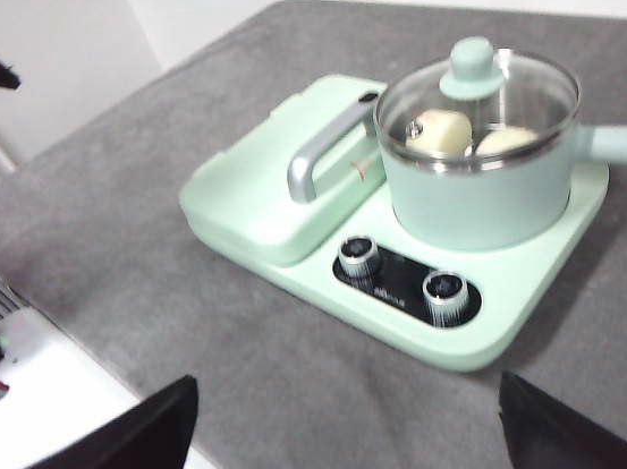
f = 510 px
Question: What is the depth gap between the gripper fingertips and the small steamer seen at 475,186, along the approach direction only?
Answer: around 0.261 m

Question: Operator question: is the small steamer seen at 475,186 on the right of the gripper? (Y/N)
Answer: Y

